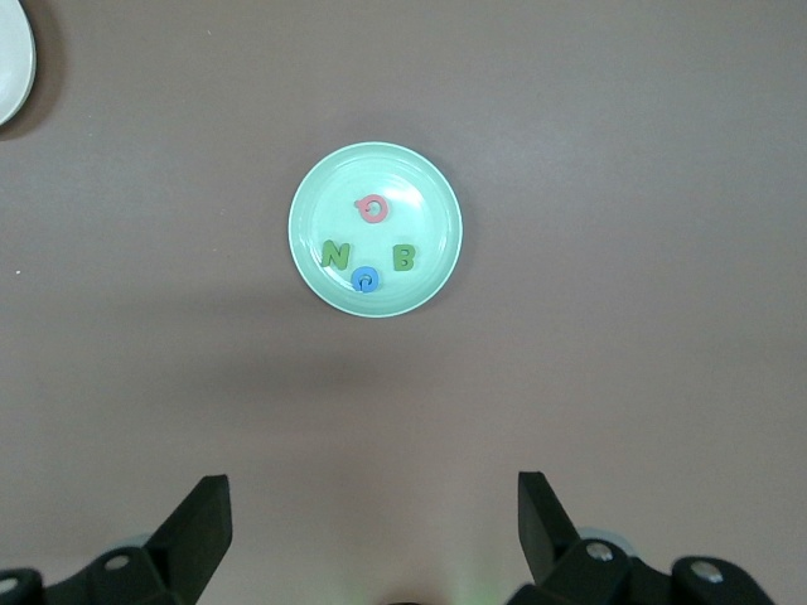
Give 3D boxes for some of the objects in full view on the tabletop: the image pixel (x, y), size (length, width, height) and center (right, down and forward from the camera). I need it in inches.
mint green plate: [376, 230]; [7.6, 7.6, 0.8]; [-1.3, -3.2, 22.5] in

